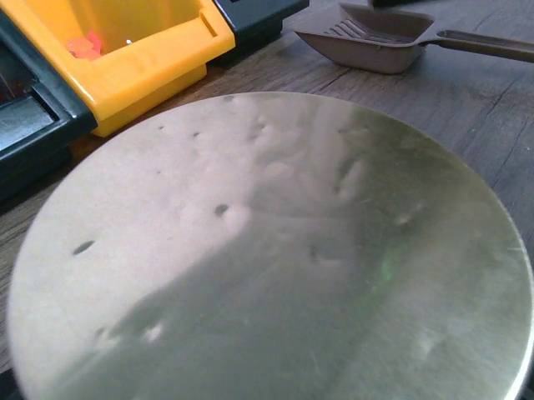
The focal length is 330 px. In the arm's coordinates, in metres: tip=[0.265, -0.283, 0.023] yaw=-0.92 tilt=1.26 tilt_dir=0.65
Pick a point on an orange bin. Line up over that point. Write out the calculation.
Orange bin: pixel (160, 43)
Where the gripper would land: (272, 321)
Error right in the image ≈ -0.065 m
Error up in the image ≈ 0.162 m
Image right, in the arm's axes = (cos(yaw), sin(yaw)) = (cos(-0.92), sin(-0.92)) = (0.606, -0.796)
Image up, in the arm's axes = (-sin(yaw), cos(yaw)) = (0.796, 0.606)
Move = error right × image right + error up × image up = -0.065 × (0.606, -0.796) + 0.162 × (0.796, 0.606) = (0.090, 0.150) m
Target = tip + move = (0.265, -0.283) + (0.090, 0.150) = (0.355, -0.133) m
Length of the move = √(0.090² + 0.150²) = 0.175 m
Lined up to begin with (within 0.02 m)? 0.175 ≥ 0.02, so no
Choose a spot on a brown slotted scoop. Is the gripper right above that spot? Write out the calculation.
Brown slotted scoop: pixel (385, 35)
Where the gripper would land: (272, 321)
Error right in the image ≈ 0.106 m
Error up in the image ≈ 0.278 m
Image right, in the arm's axes = (cos(yaw), sin(yaw)) = (cos(-0.92), sin(-0.92)) = (0.606, -0.796)
Image up, in the arm's axes = (-sin(yaw), cos(yaw)) = (0.796, 0.606)
Move = error right × image right + error up × image up = 0.106 × (0.606, -0.796) + 0.278 × (0.796, 0.606) = (0.286, 0.084) m
Target = tip + move = (0.265, -0.283) + (0.286, 0.084) = (0.551, -0.199) m
Length of the move = √(0.286² + 0.084²) = 0.298 m
Lined up (within 0.02 m)? 0.298 ≥ 0.02, so no
